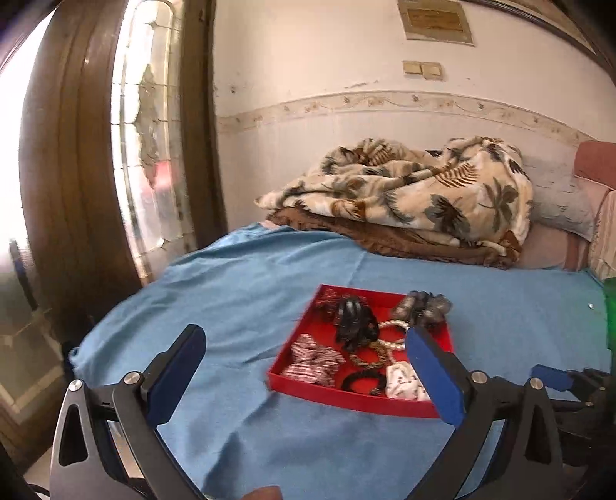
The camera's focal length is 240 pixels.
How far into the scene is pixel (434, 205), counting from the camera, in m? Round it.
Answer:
Somewhere near 0.56 m.
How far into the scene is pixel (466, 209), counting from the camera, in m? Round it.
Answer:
Somewhere near 0.53 m.
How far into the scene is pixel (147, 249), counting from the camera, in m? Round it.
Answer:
Somewhere near 0.83 m.
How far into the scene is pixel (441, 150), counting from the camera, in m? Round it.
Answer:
Somewhere near 0.76 m.
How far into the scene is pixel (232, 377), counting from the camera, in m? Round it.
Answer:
Somewhere near 0.28 m.
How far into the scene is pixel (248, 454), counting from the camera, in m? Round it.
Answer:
Somewhere near 0.18 m.
